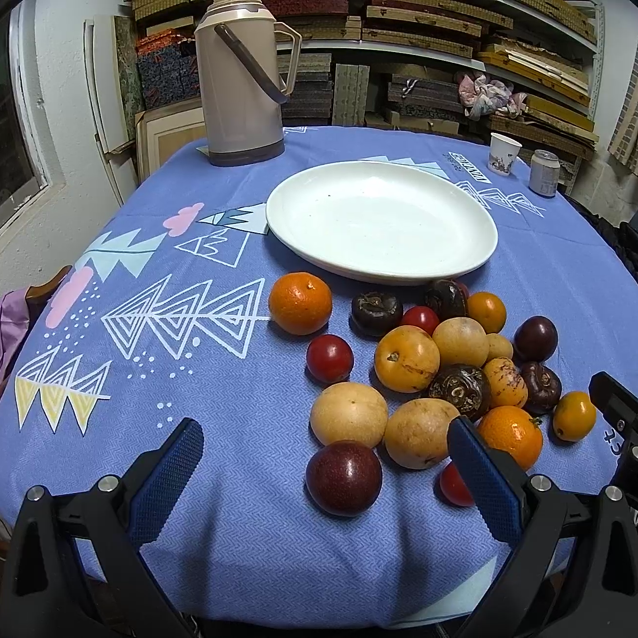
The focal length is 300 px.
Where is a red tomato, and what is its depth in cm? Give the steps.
Location: (329, 355)
Edges: (306, 358), (353, 358)
Size in the image = 353 - 306 = 47 px
Physical size ≈ 3.1 cm
Distance = focal length · physical size / size in the image = 300 · 3.1 / 47 = 19.8 cm
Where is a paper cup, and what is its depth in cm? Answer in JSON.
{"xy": [503, 151], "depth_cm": 46.4}
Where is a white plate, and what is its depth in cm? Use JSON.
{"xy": [375, 222], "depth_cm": 32.9}
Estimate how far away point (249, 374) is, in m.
0.210
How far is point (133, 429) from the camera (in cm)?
17.8
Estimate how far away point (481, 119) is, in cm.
105.5
